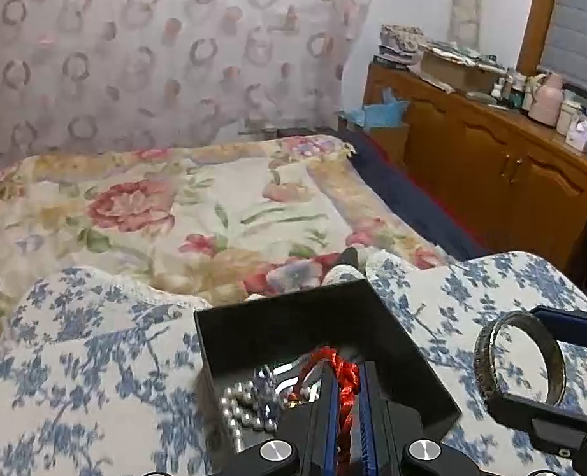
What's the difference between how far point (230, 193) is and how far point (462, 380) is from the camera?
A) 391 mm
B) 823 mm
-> B
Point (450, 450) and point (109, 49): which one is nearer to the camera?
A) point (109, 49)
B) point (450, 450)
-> B
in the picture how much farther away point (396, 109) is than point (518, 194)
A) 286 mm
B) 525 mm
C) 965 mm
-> B
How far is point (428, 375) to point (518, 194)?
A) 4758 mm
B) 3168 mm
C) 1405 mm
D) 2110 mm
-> C
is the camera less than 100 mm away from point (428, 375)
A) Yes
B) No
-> B
